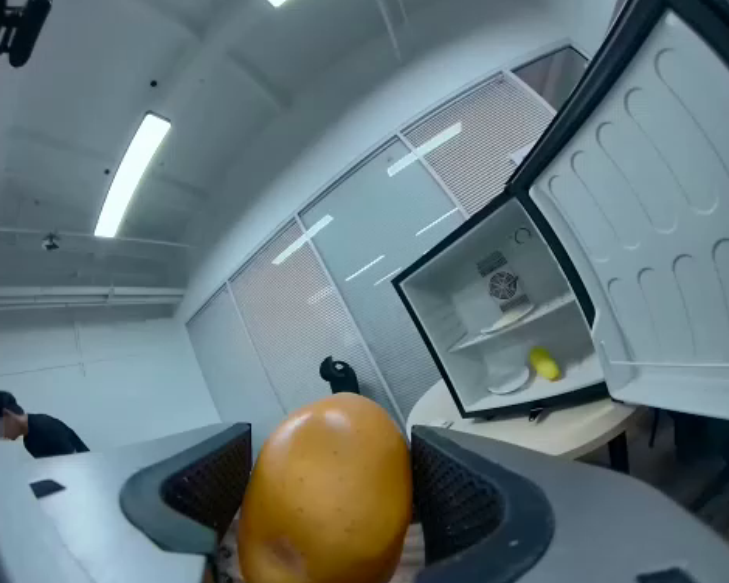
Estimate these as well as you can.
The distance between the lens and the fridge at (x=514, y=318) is 52 cm.
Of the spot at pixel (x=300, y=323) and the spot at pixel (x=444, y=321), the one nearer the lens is the spot at pixel (x=444, y=321).
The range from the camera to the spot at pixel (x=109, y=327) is 173 cm.
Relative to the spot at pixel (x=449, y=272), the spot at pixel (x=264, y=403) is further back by 130 cm.
